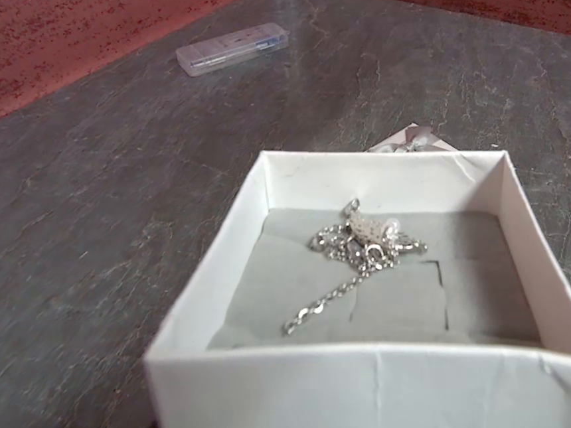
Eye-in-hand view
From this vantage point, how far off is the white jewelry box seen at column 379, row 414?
0.069m
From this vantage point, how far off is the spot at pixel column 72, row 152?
0.435m
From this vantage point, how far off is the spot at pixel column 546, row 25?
0.555m
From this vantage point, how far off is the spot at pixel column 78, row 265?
0.342m
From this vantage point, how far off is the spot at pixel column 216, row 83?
0.498m
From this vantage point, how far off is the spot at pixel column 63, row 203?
0.389m
